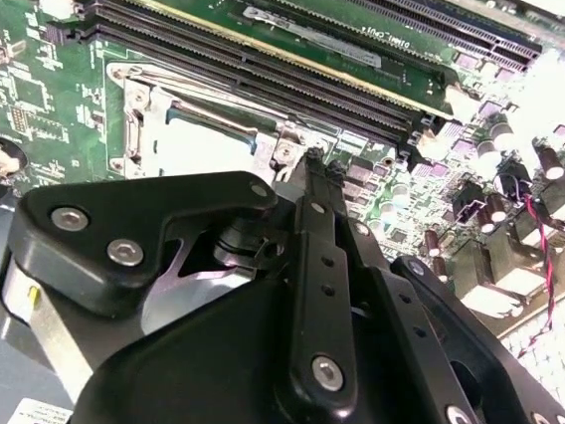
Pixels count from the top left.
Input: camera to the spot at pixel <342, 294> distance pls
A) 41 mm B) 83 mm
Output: B)
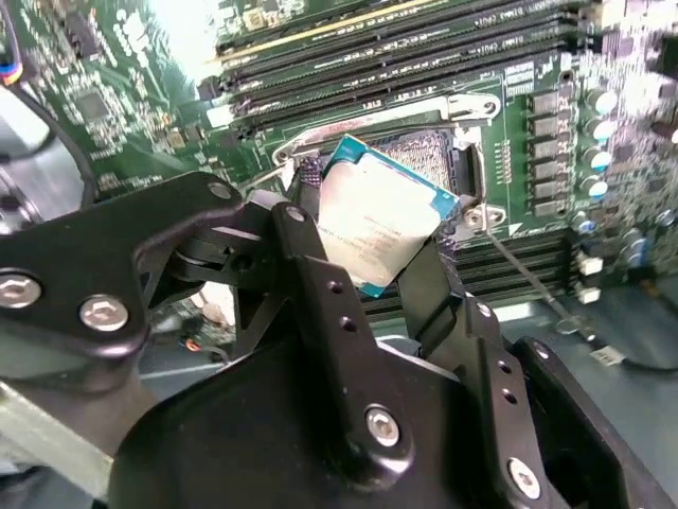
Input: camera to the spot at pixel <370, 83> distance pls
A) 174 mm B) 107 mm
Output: A)
